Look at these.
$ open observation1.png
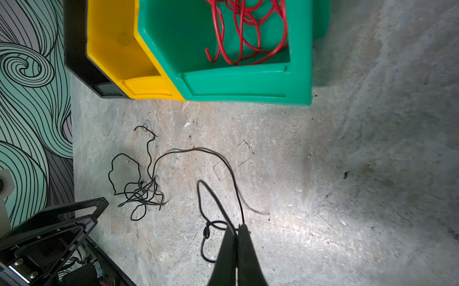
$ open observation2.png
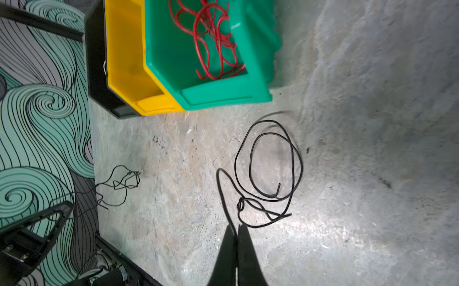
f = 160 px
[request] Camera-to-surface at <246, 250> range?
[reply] 0.072 m
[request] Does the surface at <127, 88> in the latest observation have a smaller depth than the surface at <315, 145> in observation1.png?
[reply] no
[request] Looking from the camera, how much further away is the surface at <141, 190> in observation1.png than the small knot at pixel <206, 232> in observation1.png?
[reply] 0.087 m
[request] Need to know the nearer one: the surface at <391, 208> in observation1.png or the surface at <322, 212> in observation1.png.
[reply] the surface at <391, 208> in observation1.png
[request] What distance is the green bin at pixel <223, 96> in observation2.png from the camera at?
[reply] 0.166 m
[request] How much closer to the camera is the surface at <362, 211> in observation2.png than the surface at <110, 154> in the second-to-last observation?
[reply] 0.230 m
